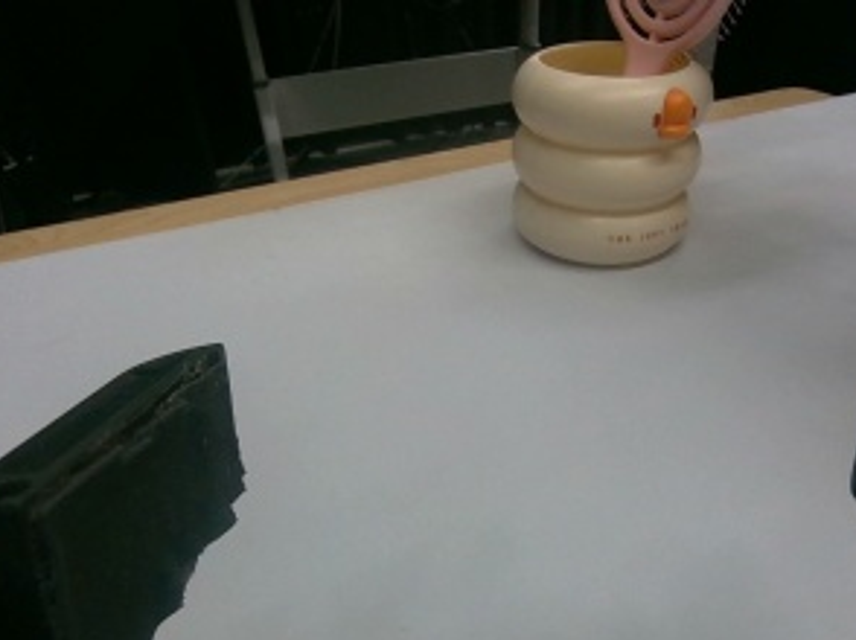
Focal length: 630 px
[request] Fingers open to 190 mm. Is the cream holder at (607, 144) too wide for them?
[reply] nope
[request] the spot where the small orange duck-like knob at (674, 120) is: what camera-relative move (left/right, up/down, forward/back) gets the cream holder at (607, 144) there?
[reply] right 30 mm, up 8 mm and back 9 mm
